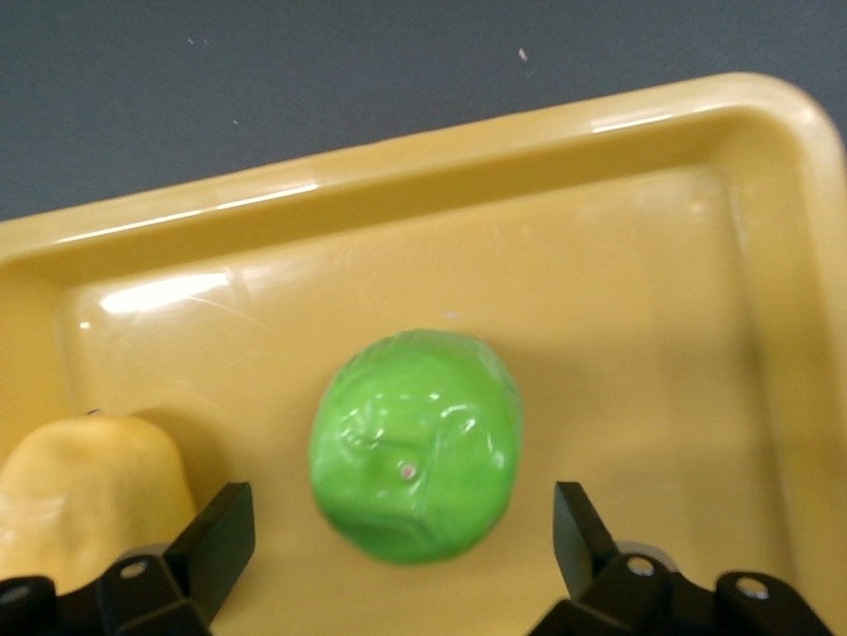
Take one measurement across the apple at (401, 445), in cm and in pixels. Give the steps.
Real span ≈ 6.4 cm
Edge pixels: (312, 434), (519, 460)
Apparent span = √((519 - 312)² + (460 - 434)²) = 209 px
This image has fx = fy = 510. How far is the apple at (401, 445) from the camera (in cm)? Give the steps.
Distance = focal length · real span / apparent span = 510 · 6.4 / 209 = 15.6 cm
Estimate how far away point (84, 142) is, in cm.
21.4
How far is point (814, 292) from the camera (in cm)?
17.9
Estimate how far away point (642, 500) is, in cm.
20.8
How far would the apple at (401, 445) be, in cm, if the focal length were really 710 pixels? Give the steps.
Distance = focal length · real span / apparent span = 710 · 6.4 / 209 = 21.7 cm
